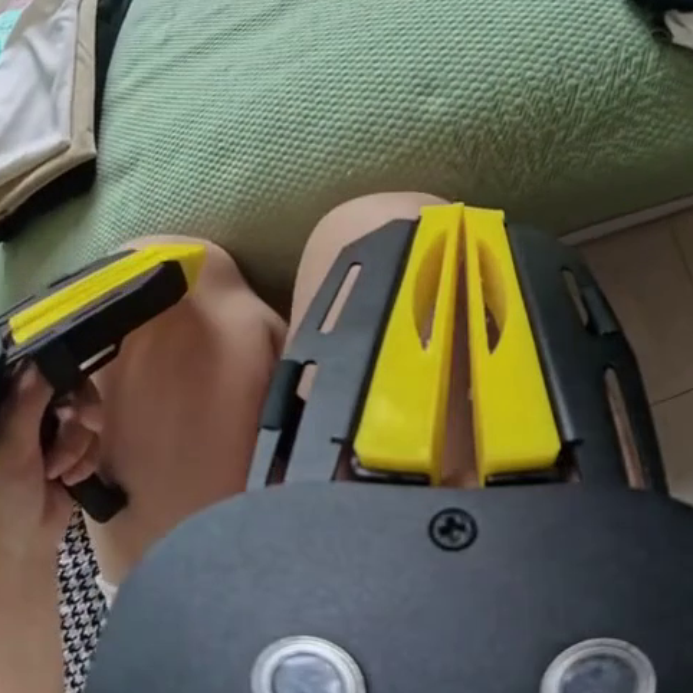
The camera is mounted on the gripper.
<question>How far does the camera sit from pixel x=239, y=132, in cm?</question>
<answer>29.9</answer>
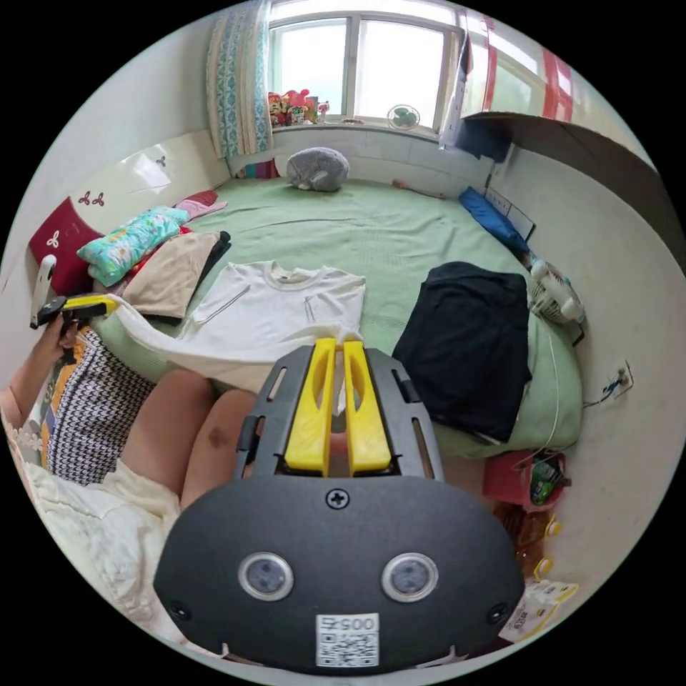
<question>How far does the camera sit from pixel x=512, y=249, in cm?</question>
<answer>74.4</answer>
